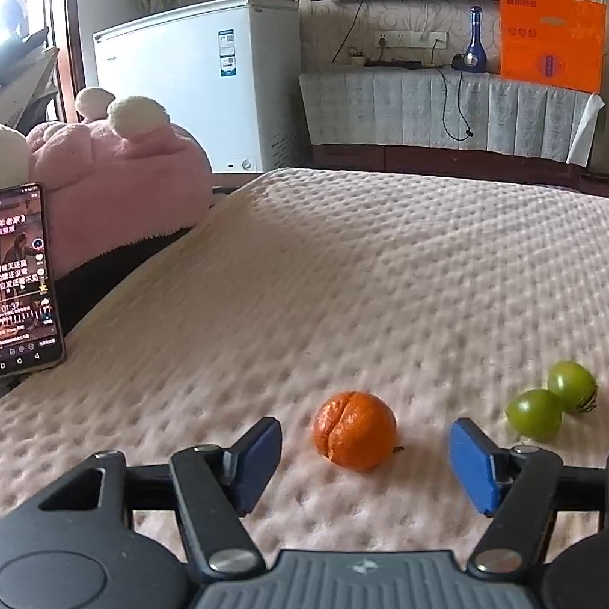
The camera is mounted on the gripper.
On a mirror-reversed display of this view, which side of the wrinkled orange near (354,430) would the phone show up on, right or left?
Right.

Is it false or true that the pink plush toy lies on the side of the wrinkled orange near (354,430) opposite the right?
True.

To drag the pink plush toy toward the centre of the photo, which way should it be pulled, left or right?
Right.

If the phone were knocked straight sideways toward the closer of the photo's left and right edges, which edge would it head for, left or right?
Left.

